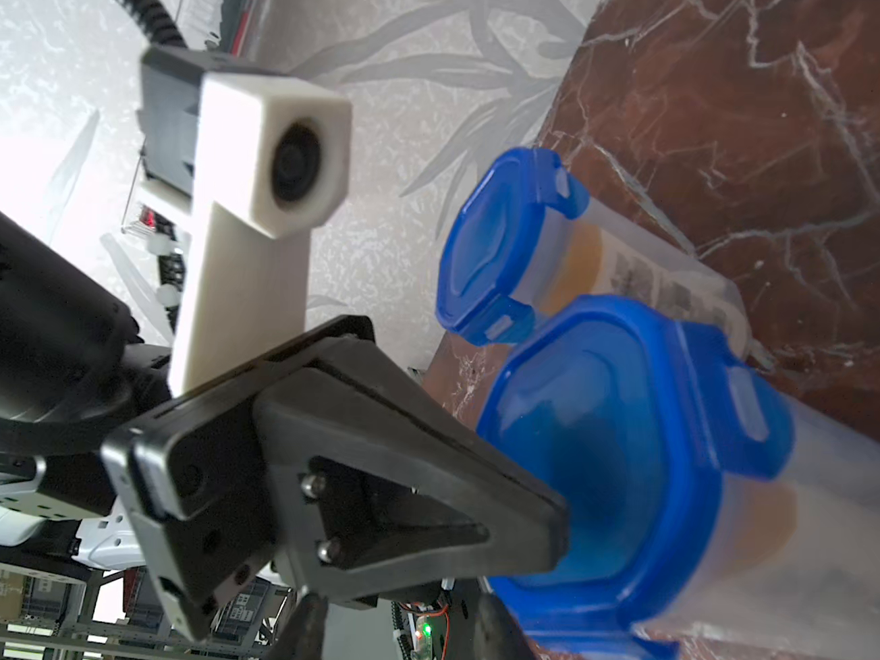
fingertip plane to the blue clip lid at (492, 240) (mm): 145
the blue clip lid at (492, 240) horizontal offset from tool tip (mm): 43 to the right
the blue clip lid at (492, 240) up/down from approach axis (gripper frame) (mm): 37 up
